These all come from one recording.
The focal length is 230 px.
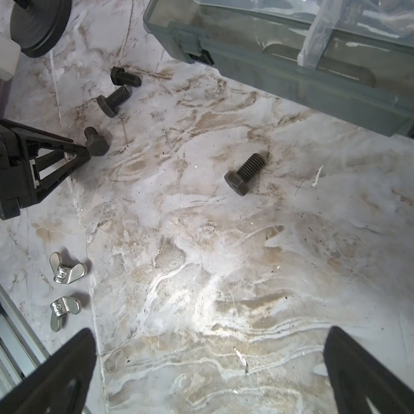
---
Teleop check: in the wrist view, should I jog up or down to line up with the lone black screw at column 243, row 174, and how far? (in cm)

2.3 centimeters up.

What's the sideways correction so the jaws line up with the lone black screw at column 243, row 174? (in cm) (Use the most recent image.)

2.6 centimeters right.

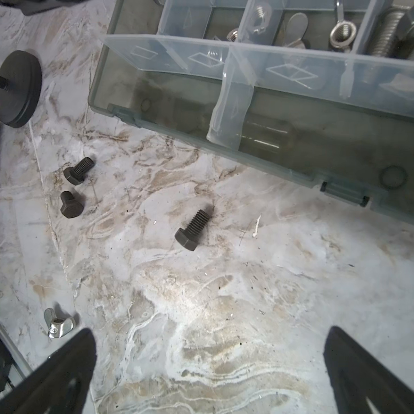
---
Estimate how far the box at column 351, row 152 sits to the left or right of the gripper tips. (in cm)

10.3 centimeters right.

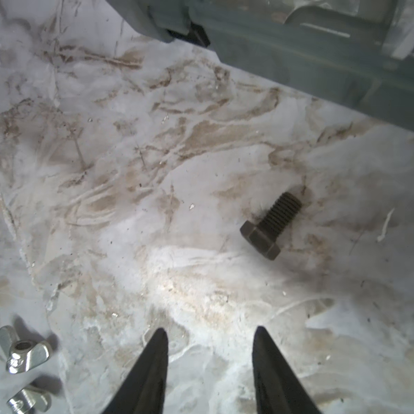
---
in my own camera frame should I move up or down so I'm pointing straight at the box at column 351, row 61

Up.

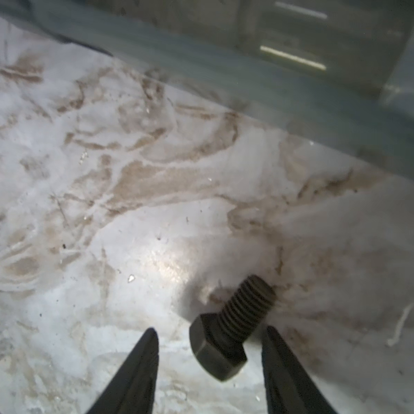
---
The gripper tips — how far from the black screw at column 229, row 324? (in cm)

Roughly 1.4 centimeters.

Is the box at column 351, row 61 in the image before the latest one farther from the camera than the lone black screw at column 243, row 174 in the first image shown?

No.

